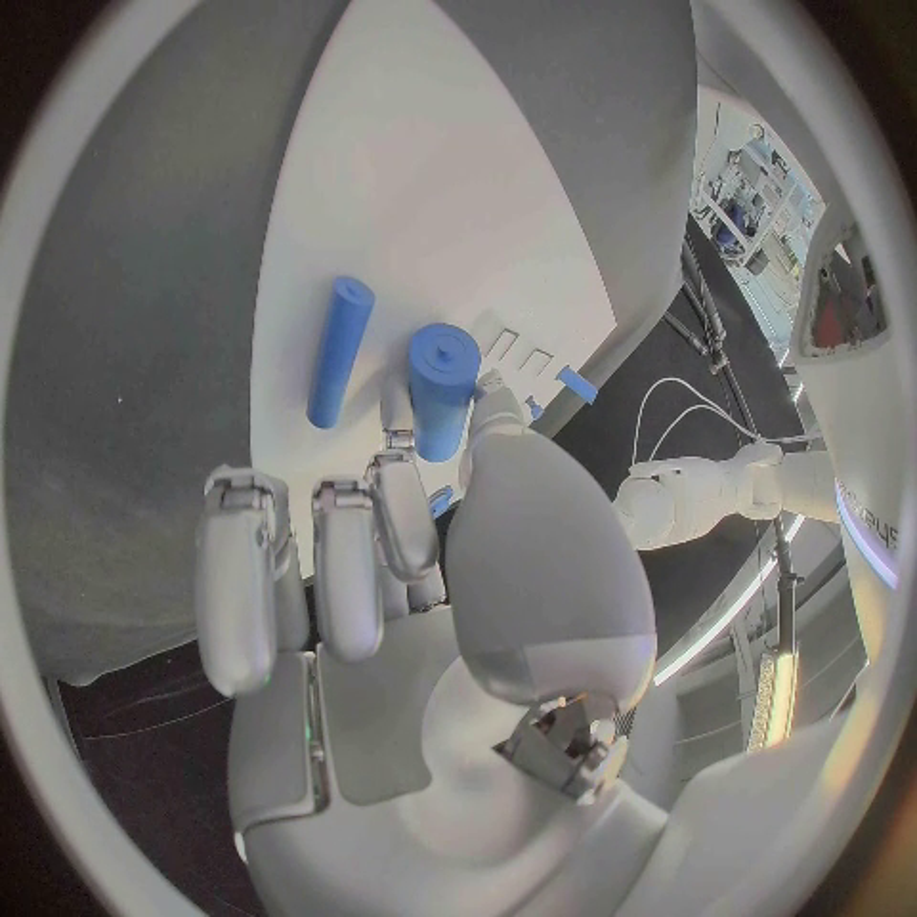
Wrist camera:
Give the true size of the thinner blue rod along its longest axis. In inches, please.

1.9

